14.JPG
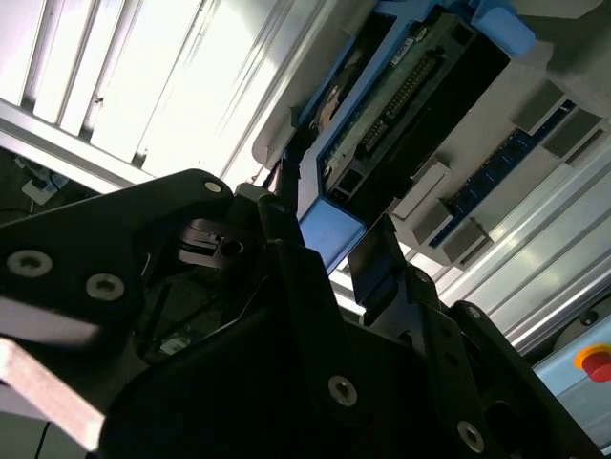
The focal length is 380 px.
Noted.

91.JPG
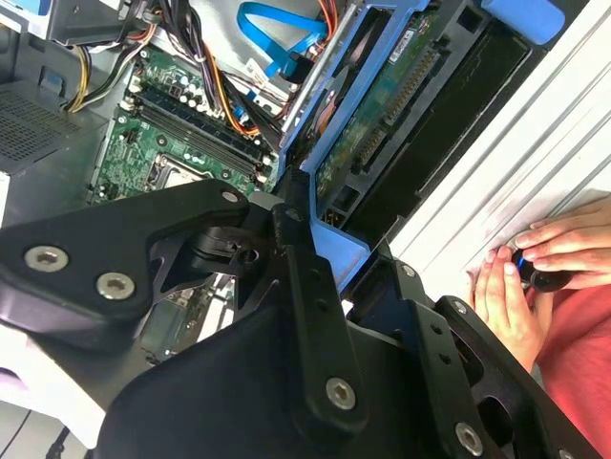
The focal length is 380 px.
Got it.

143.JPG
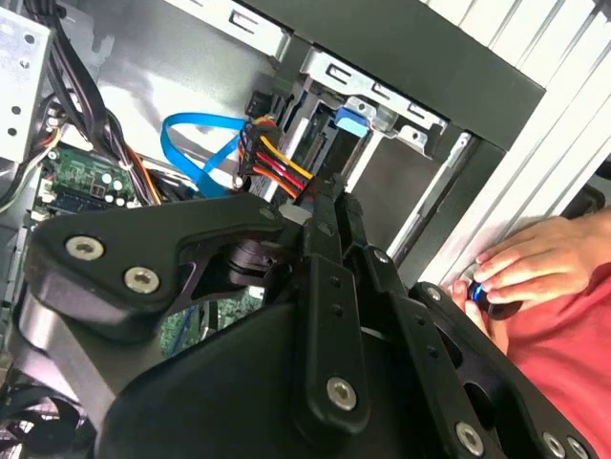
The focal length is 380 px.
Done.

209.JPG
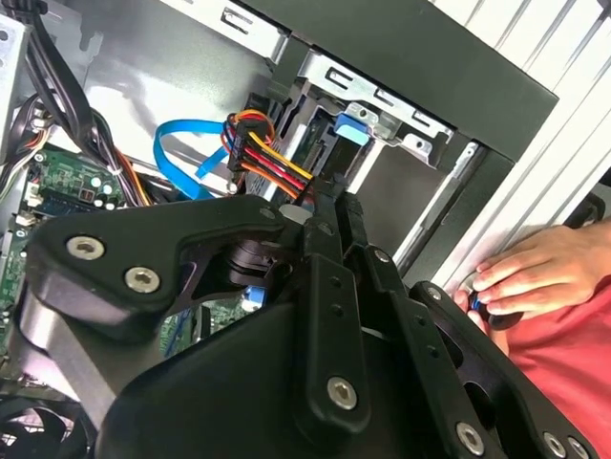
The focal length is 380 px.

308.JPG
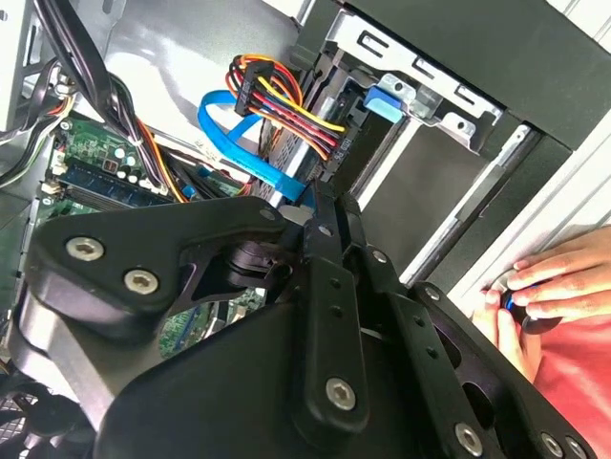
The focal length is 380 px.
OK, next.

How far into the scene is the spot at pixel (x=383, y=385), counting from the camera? About 0.082 metres.
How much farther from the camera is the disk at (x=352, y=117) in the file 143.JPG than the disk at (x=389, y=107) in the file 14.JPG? 0.073 metres.
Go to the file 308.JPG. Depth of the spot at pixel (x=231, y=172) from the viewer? About 0.291 metres.
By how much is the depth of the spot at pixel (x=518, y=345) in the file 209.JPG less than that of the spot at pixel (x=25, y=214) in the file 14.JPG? 0.563 metres.
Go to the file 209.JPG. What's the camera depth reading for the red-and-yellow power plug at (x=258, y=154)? About 0.163 metres.
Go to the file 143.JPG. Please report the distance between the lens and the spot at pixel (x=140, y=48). About 0.300 metres.
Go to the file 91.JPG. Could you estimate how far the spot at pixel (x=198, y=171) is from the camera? About 0.414 metres.
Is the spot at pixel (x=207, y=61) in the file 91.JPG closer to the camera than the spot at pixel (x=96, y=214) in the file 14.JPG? No.
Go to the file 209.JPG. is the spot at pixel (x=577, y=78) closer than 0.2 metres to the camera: No.
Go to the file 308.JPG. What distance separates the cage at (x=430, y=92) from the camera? About 0.168 metres.
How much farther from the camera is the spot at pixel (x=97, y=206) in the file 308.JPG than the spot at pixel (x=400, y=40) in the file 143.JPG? 0.153 metres.
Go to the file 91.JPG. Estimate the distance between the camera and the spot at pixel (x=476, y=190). About 0.437 metres.
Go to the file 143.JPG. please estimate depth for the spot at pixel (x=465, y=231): About 0.455 metres.
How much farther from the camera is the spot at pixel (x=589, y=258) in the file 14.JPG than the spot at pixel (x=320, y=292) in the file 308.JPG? 0.263 metres.
